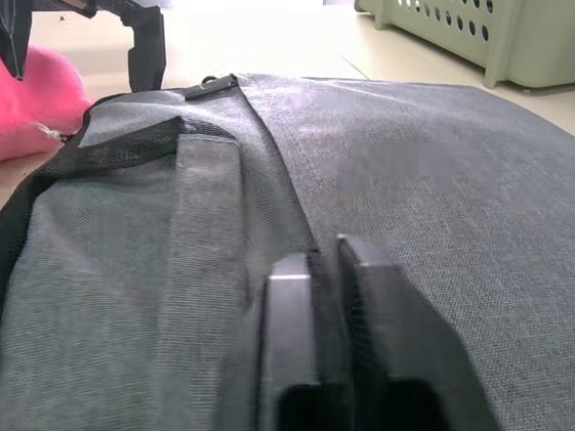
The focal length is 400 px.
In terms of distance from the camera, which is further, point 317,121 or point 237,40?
point 237,40

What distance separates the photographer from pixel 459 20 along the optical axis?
0.425m

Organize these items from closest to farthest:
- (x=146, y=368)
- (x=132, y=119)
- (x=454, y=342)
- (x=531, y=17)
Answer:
(x=454, y=342)
(x=146, y=368)
(x=132, y=119)
(x=531, y=17)

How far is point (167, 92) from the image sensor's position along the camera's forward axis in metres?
0.209

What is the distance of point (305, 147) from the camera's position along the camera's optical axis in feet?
0.469

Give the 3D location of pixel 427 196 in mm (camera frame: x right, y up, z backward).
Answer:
(45, 6, -129)

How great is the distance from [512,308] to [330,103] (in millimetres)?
118

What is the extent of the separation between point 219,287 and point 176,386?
0.083 feet

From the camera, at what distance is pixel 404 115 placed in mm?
174

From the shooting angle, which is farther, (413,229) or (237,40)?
(237,40)

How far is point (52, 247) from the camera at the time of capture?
4.54 inches

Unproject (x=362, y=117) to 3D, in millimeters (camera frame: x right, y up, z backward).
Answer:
(31, 41, -169)

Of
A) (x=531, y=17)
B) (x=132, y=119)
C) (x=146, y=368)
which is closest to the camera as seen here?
(x=146, y=368)

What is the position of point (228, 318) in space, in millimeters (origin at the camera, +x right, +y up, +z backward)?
(-13, -23, -87)

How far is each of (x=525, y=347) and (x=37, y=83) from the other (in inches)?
10.37

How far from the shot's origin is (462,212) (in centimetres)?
12.4

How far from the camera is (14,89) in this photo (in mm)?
224

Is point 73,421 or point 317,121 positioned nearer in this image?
point 73,421

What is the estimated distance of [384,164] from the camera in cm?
14.0

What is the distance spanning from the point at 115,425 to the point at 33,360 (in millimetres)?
27

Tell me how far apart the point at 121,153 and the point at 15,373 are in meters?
0.082

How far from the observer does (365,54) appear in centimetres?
42.9

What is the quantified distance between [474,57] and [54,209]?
0.425 metres
